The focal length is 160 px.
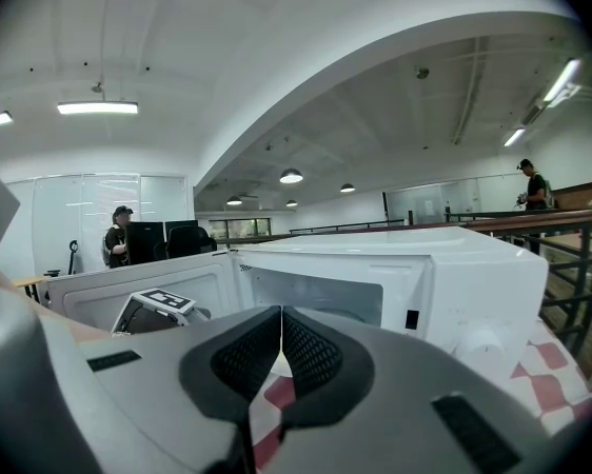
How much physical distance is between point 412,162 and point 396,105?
8.278 feet

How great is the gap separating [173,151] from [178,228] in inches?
108.55

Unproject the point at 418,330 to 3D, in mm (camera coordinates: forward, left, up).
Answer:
(129, -127, -96)

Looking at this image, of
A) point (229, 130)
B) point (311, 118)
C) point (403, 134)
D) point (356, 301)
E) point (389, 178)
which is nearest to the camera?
point (356, 301)

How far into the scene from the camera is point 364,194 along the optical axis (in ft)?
18.235

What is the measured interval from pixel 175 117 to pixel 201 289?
4.006 meters

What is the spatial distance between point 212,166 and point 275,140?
2.063 m

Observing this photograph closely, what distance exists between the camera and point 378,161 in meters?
4.983

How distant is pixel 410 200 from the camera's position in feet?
16.481

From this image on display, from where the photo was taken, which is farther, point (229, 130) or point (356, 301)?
point (229, 130)

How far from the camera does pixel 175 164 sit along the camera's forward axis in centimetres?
254.4

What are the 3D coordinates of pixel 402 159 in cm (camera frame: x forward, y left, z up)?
(449.3, -360.8, 254.6)

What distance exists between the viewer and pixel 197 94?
1957 mm

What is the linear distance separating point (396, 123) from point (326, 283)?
4.589 m

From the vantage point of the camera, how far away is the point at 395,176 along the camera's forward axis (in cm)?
474.1

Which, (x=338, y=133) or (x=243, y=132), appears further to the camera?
(x=338, y=133)

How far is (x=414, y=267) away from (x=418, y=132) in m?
5.373

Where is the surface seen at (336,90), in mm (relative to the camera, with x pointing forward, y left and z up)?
(2186, -768, 2603)

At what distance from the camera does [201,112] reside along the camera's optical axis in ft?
7.938

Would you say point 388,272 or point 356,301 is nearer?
point 388,272

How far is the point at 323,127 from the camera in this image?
3.320 meters

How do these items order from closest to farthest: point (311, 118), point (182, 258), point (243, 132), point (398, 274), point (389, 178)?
point (398, 274) < point (182, 258) < point (243, 132) < point (311, 118) < point (389, 178)

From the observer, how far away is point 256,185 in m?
5.680
